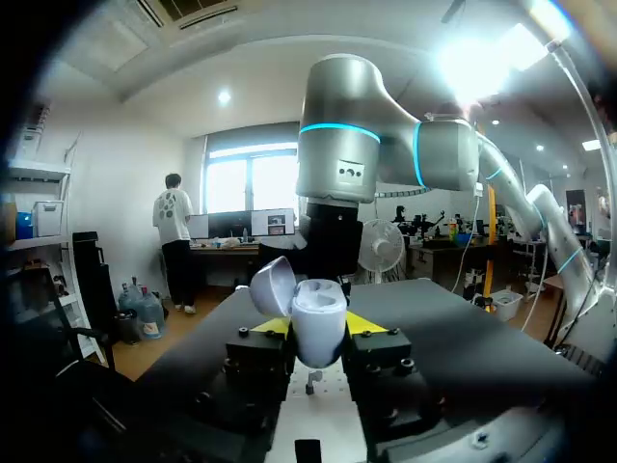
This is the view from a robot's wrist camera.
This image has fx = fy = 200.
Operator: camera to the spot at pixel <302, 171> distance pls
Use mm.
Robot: 206mm
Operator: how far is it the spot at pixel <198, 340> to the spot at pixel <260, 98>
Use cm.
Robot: 266.4cm
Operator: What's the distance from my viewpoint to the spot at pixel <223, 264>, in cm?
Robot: 276.4cm
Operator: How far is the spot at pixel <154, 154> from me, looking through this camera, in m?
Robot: 1.924m
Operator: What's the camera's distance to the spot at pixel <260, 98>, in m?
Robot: 2.071m
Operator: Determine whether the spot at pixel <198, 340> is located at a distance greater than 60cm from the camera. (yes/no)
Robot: No
